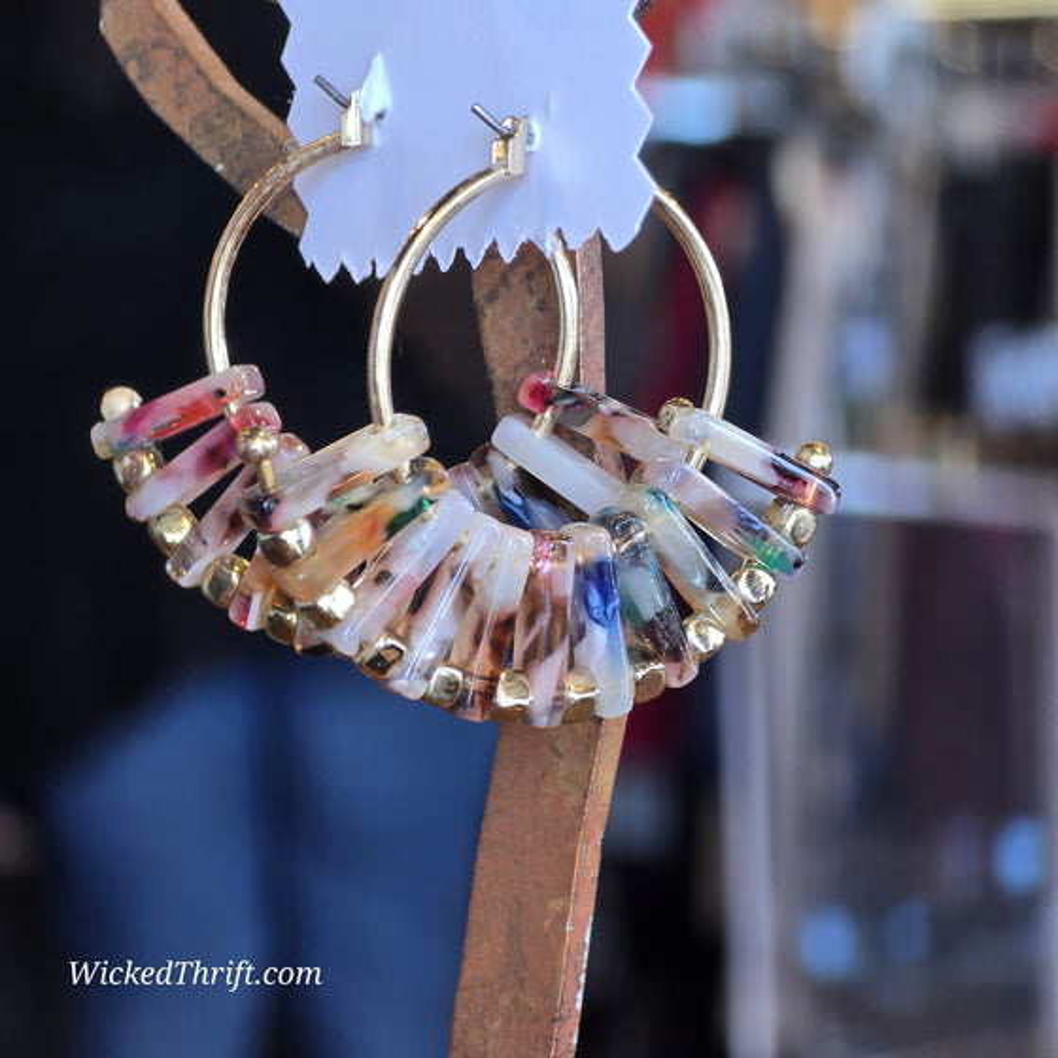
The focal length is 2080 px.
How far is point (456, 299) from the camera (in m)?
0.288
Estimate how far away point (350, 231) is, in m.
0.230
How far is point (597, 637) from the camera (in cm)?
21.4
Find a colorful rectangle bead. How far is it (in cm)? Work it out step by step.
Pixel: (599, 620)
Edges: (584, 522), (613, 715)
Span in pixels = √((613 − 584)² + (715 − 522)²) = 195 px
Actual span ≈ 2.0 cm
Depth = focal length × actual span ÷ span in pixels = 2080 × 2.0 ÷ 195 = 21.3 cm
